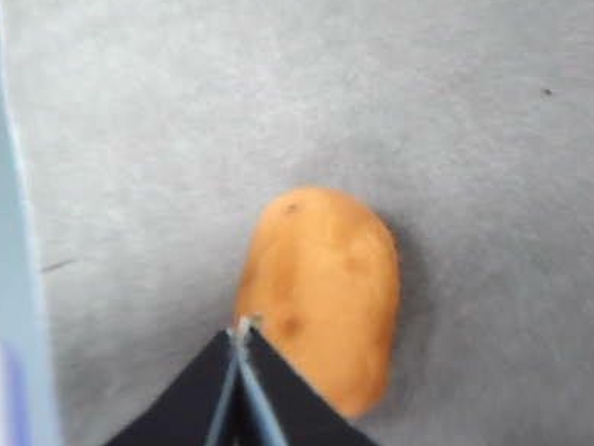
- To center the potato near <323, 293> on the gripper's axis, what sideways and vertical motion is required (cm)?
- right: 2.7 cm / down: 4.0 cm
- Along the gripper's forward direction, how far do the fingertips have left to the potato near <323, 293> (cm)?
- 9.5 cm
